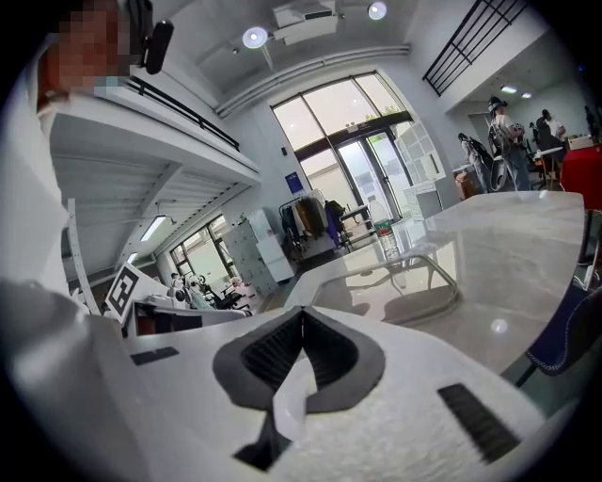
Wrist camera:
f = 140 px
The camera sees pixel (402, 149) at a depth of 2.48 m.
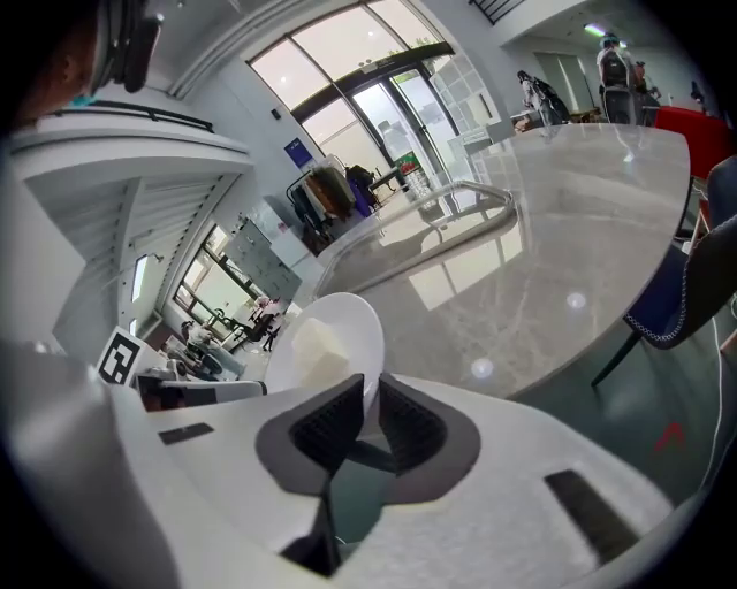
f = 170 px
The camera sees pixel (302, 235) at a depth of 2.73 m.
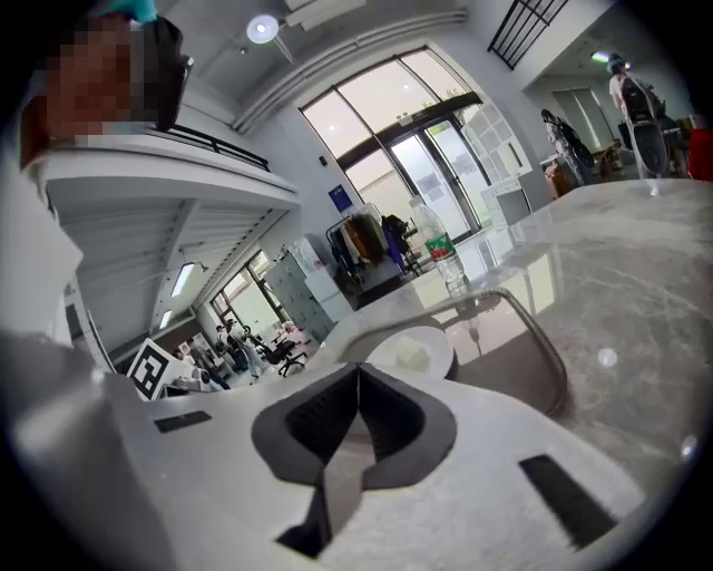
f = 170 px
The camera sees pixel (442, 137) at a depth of 2.55 m.
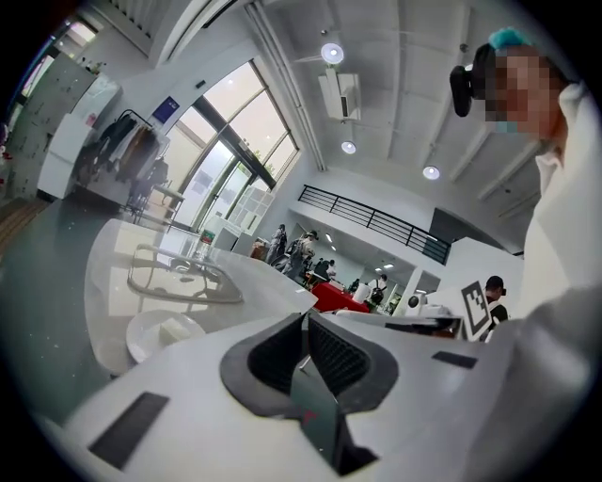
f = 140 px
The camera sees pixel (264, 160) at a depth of 4.07 m.
